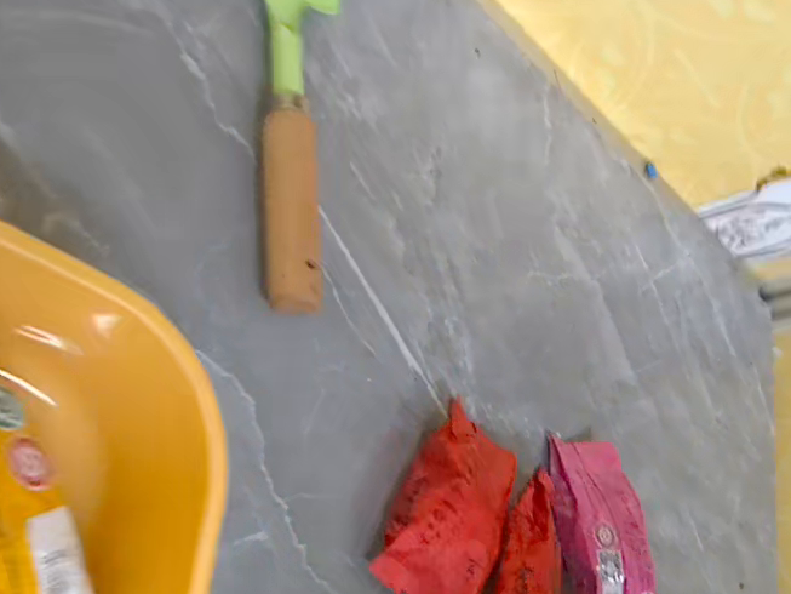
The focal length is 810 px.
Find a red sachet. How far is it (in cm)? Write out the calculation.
Position in the image: (440, 547)
Endpoints: (399, 493), (499, 543)
Apparent span = √((499 − 399)² + (543 − 493)²) = 112 px
True span ≈ 5.5 cm
Depth = focal length × true span / apparent span = 810 × 5.5 / 112 = 39.8 cm
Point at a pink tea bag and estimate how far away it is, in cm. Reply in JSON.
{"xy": [601, 517], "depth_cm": 46.4}
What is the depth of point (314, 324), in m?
0.366
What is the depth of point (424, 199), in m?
0.436
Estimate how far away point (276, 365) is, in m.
0.347
